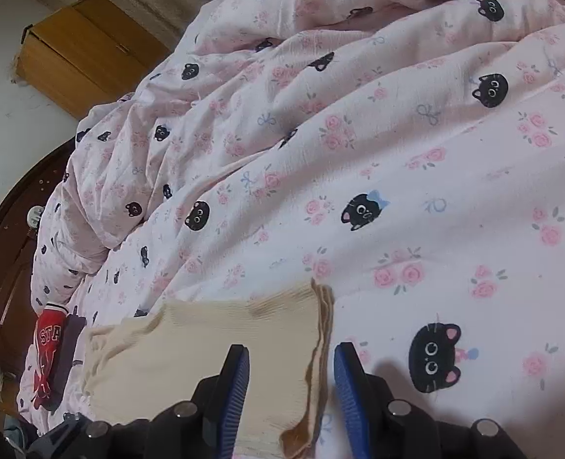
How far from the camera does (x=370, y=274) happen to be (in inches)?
6.61

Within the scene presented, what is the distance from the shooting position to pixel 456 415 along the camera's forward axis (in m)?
0.092

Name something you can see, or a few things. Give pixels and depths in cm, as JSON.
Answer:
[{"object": "red printed garment", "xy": [50, 351], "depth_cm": 49.2}, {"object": "wooden cabinet", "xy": [87, 52], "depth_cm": 139.3}, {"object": "bunched pink duvet", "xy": [347, 67], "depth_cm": 22.1}]

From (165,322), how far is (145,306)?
0.216ft

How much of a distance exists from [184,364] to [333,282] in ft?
0.486

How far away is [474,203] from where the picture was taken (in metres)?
0.140

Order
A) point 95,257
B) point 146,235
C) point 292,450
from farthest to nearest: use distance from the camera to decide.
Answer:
point 95,257 > point 146,235 > point 292,450

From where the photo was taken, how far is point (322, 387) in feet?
0.485

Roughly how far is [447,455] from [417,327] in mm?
79

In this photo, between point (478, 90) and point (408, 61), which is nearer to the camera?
point (478, 90)

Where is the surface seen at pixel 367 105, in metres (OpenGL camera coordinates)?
(0.062, 0.095, -0.210)

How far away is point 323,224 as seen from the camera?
0.222m

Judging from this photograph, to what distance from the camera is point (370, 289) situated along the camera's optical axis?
0.164 meters

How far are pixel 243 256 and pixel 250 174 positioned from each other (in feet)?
0.259

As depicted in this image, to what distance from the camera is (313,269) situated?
196 millimetres

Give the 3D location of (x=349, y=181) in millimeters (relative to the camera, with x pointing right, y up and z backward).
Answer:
(50, 37, -224)

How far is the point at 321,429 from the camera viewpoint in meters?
0.129

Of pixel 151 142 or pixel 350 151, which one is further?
pixel 151 142
